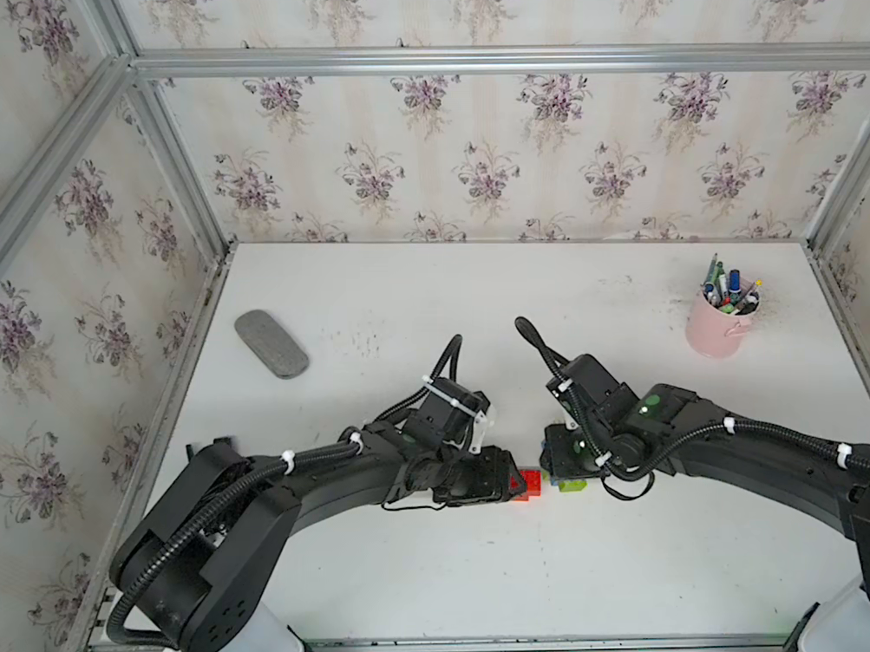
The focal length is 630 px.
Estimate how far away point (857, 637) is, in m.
0.564
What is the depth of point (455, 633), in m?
0.792
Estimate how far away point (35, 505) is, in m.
0.785
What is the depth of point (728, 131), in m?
1.092
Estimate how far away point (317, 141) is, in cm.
109.3
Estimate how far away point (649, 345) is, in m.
1.078
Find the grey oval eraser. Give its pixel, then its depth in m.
(267, 338), 1.040 m
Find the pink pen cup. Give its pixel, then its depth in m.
(719, 315), 0.979 m
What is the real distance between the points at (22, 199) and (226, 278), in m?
0.451
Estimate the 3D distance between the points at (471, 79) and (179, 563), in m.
0.809
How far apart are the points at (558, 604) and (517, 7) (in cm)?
83.2
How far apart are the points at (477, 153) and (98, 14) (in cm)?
58.3
